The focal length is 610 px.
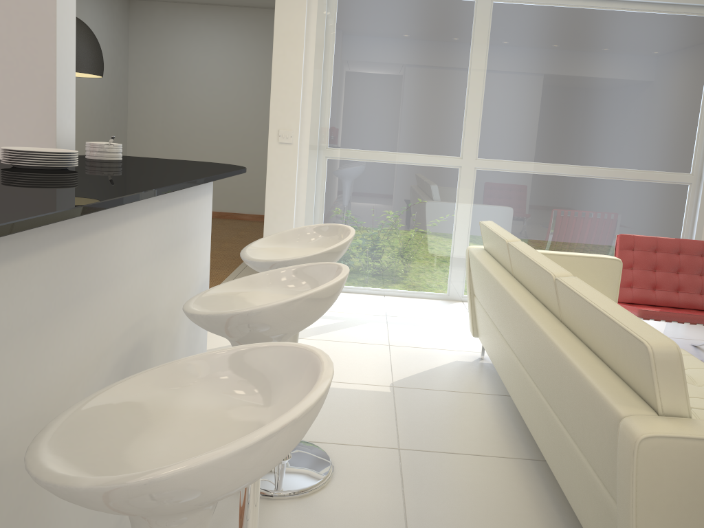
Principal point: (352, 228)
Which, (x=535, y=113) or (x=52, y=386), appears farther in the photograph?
(x=535, y=113)

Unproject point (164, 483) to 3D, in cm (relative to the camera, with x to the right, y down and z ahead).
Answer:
(-22, 30, 71)

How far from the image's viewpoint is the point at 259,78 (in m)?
9.19

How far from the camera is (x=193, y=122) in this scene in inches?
367

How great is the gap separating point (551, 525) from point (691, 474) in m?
1.00

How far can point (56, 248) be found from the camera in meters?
1.22

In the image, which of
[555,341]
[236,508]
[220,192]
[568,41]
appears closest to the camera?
[555,341]

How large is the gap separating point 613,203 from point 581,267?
5.69ft

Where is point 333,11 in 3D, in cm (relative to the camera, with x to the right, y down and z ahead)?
(-16, -182, 512)

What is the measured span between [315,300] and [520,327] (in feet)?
4.46

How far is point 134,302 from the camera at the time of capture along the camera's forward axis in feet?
5.49

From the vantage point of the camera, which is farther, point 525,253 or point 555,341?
point 525,253

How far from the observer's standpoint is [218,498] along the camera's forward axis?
0.81 m

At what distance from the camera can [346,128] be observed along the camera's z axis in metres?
5.26

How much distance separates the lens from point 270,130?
5.13m

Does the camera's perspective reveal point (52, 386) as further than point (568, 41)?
No

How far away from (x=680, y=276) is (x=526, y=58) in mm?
2120

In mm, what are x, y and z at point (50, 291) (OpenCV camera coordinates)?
(-601, 126, 1213)

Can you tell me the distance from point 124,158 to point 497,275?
1846 millimetres

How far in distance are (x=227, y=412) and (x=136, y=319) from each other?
2.55ft

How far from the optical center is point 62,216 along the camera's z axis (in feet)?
3.35

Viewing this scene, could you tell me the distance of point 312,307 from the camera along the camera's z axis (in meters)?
1.50

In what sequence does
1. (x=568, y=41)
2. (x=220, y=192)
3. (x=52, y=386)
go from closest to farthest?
(x=52, y=386)
(x=568, y=41)
(x=220, y=192)
